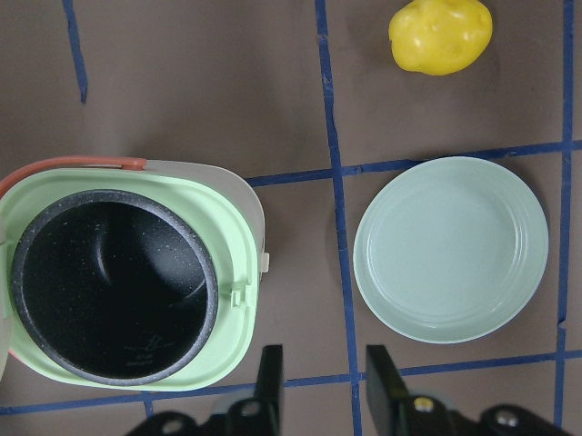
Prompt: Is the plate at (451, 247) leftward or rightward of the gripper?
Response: right

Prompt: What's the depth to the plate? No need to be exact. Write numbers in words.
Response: forty-five centimetres

